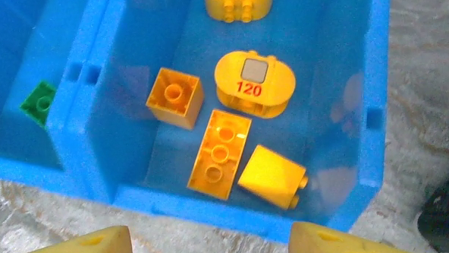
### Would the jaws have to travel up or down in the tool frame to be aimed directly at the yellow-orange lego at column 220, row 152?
down

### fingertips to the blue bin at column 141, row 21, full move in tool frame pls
left 4.3 cm; up 5.2 cm; forward 13.4 cm

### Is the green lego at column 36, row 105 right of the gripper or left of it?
left

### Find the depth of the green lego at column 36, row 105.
25.7 cm

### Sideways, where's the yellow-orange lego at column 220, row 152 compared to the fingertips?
right 0.9 cm

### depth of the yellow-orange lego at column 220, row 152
22.9 cm

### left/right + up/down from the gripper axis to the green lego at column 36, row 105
left 15.0 cm; down 2.1 cm

